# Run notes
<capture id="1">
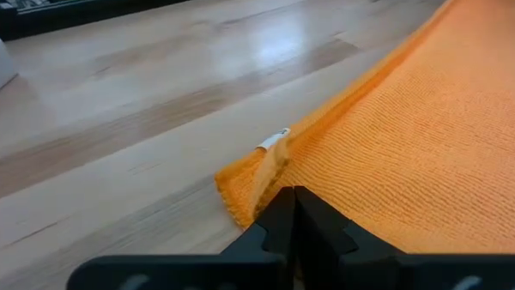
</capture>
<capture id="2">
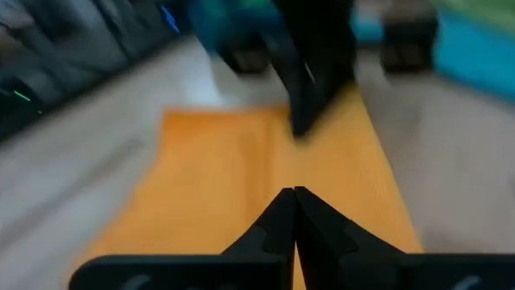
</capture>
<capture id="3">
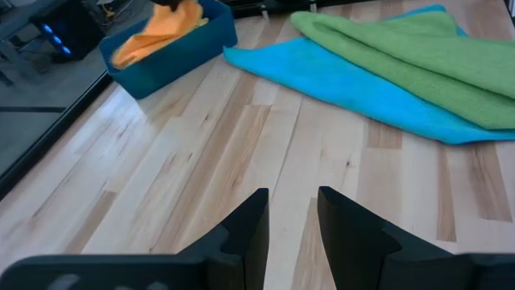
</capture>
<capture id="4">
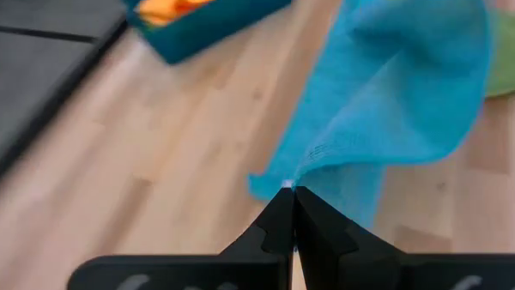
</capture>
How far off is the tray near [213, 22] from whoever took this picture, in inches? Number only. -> 16.1
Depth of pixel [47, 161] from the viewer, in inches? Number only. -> 15.4
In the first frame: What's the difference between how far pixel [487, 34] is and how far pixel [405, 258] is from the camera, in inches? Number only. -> 6.2
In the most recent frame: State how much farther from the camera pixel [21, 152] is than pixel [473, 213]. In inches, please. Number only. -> 6.5
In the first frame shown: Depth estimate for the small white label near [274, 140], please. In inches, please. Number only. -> 5.1
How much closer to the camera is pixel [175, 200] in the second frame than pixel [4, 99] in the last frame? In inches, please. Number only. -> 67.1
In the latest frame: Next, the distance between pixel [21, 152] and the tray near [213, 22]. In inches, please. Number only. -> 13.2
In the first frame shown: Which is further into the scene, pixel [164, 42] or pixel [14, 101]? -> pixel [164, 42]
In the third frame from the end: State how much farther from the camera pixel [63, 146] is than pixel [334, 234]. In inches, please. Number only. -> 10.9
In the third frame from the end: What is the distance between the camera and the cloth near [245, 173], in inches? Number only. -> 8.9
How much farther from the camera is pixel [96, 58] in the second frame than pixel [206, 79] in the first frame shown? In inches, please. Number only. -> 11.7
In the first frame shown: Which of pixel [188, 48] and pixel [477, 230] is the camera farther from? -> pixel [188, 48]
